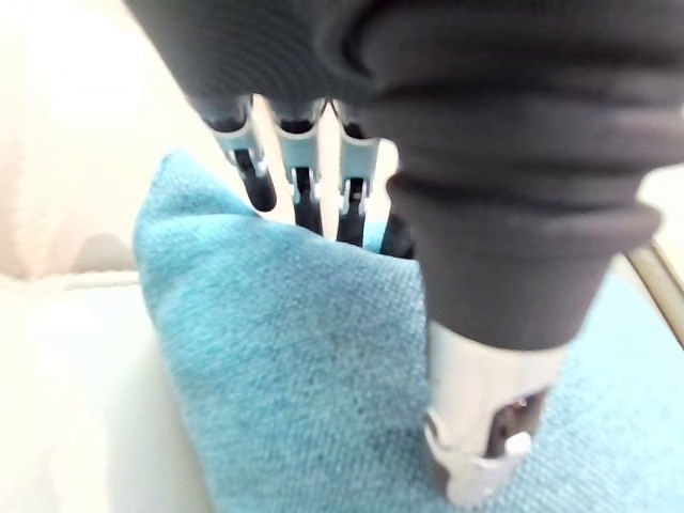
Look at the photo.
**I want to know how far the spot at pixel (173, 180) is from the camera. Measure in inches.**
Close to 5.2 in.

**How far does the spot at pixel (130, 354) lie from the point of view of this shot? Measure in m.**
Somewhere near 0.123 m.

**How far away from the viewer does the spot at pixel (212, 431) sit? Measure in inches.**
Looks like 4.3 in.

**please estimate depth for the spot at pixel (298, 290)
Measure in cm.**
About 10.9 cm from the camera.

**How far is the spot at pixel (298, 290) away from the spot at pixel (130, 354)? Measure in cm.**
roughly 7.3 cm

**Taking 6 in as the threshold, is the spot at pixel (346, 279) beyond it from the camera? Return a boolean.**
False

